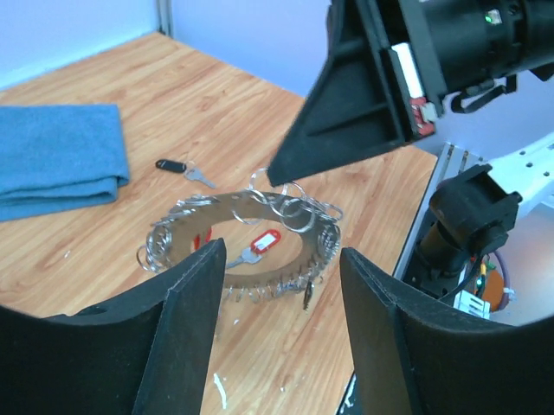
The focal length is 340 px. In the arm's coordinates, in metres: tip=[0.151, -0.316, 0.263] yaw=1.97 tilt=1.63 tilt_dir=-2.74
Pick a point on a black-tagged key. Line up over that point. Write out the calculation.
Black-tagged key: pixel (166, 164)
Going straight down, the gripper lands at: (243, 401)
Offset right in the image ≈ -0.149 m
Offset up in the image ≈ 0.313 m
Image right, in the arm's axes = (cos(yaw), sin(yaw)) = (cos(1.97), sin(1.97)) = (-0.389, 0.921)
Image up, in the arm's axes = (-sin(yaw), cos(yaw)) = (-0.921, -0.389)
Move = offset right × image right + offset up × image up = -0.149 × (-0.389, 0.921) + 0.313 × (-0.921, -0.389) = (-0.230, -0.259) m
Target = tip + move = (0.151, -0.316) + (-0.230, -0.259) = (-0.079, -0.575) m
Length of the move = √((-0.230)² + (-0.259)²) = 0.346 m
Lined up before the move (within 0.02 m)? 0.346 ≥ 0.02, so no
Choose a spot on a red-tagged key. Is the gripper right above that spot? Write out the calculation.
Red-tagged key: pixel (270, 237)
Going straight down, the gripper lands at: (243, 401)
Offset right in the image ≈ 0.017 m
Offset up in the image ≈ 0.200 m
Image right, in the arm's axes = (cos(yaw), sin(yaw)) = (cos(1.97), sin(1.97)) = (-0.389, 0.921)
Image up, in the arm's axes = (-sin(yaw), cos(yaw)) = (-0.921, -0.389)
Move = offset right × image right + offset up × image up = 0.017 × (-0.389, 0.921) + 0.200 × (-0.921, -0.389) = (-0.191, -0.062) m
Target = tip + move = (0.151, -0.316) + (-0.191, -0.062) = (-0.040, -0.378) m
Length of the move = √((-0.191)² + (-0.062)²) = 0.201 m
Lined up (within 0.02 m)? 0.201 ≥ 0.02, so no
